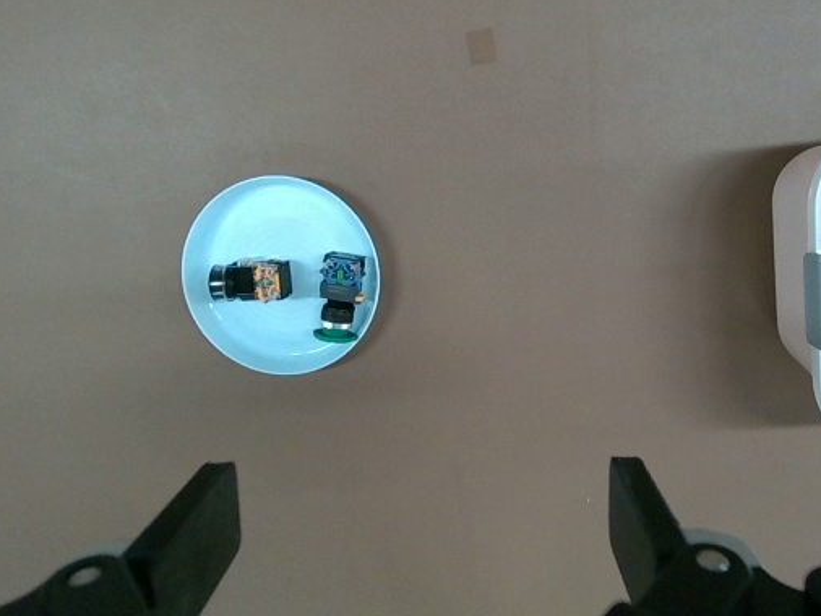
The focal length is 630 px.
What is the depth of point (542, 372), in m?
0.58
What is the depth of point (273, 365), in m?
0.59
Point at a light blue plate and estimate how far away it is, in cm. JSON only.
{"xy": [279, 218], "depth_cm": 57.9}
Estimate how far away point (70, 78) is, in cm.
57.9
